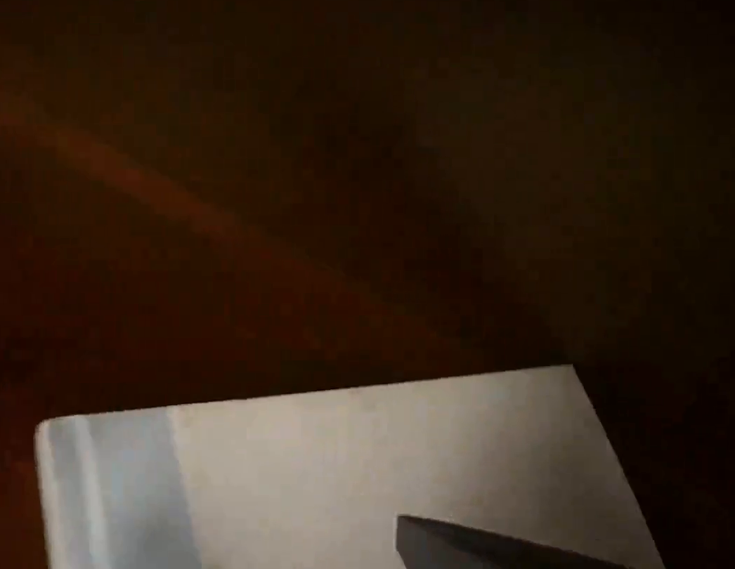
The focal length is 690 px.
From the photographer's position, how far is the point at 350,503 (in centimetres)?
20.2

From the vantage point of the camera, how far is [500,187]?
0.780 ft

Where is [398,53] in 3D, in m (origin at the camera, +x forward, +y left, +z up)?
(0.216, -0.011, 0.070)

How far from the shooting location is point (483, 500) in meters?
0.223

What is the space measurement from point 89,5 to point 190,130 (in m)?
0.057

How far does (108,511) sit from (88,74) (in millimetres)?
169

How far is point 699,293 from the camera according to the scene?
24.2 cm

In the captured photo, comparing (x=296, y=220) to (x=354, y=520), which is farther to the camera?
(x=296, y=220)

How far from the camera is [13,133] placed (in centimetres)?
25.4

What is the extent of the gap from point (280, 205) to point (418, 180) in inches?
2.16

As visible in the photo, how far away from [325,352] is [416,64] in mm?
102

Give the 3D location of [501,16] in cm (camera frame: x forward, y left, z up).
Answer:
(20.1, -3.8, 7.4)

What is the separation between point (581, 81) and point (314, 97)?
0.081 meters

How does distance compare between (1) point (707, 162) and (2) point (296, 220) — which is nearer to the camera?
(1) point (707, 162)

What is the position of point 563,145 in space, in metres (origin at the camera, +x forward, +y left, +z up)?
(0.222, -0.059, 0.042)

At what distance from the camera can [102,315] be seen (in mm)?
223

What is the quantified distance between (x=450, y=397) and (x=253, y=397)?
6.7cm

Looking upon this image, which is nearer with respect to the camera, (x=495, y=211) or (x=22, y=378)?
(x=22, y=378)

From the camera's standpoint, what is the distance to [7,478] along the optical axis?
0.178 metres

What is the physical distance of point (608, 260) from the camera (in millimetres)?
244

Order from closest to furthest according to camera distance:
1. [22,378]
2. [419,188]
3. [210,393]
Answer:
[22,378], [210,393], [419,188]

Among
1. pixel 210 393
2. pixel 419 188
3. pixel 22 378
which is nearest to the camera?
pixel 22 378

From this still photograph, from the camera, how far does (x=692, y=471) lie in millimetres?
291
